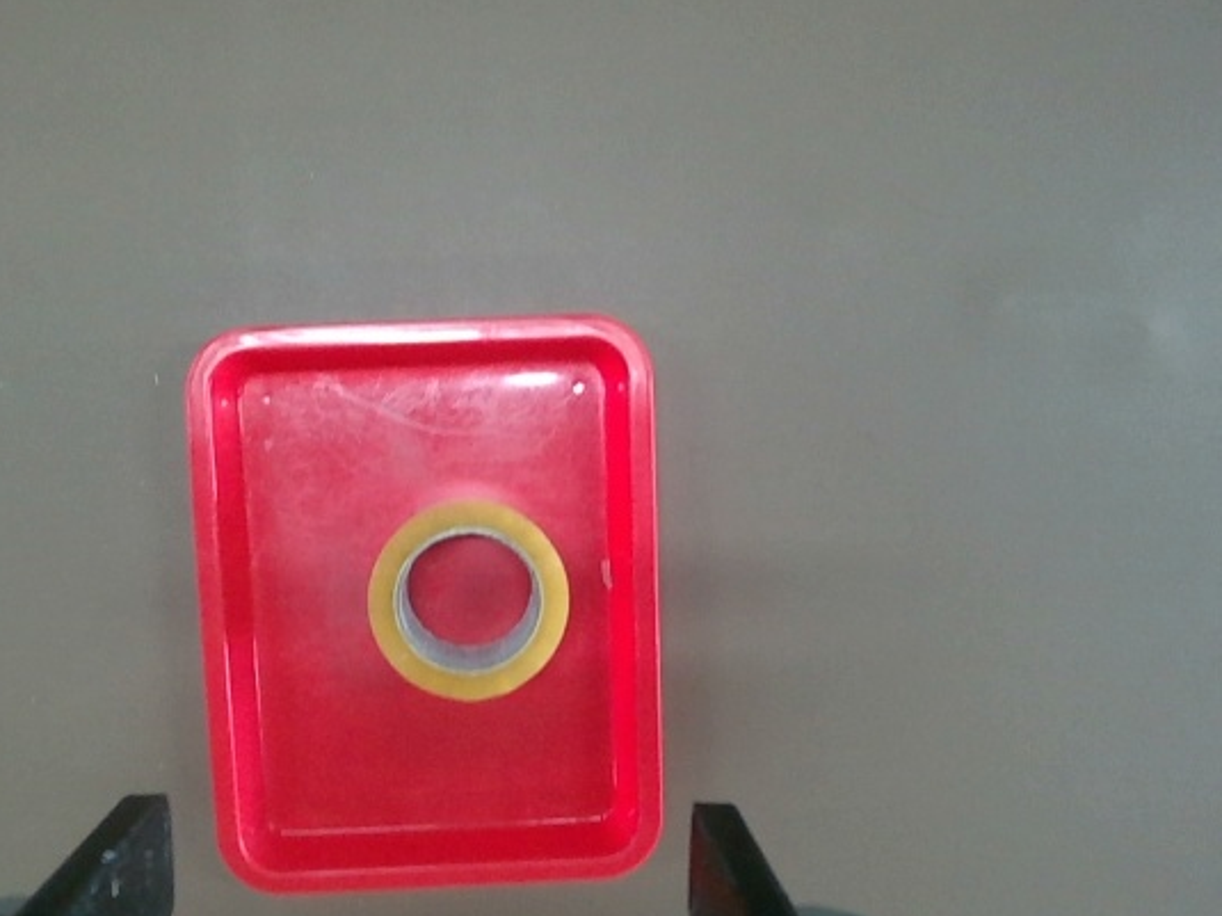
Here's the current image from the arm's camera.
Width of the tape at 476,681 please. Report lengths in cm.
Approx. 11.1 cm

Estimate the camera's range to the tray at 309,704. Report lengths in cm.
Approx. 54.7 cm

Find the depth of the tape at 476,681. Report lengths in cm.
Approx. 49.7 cm

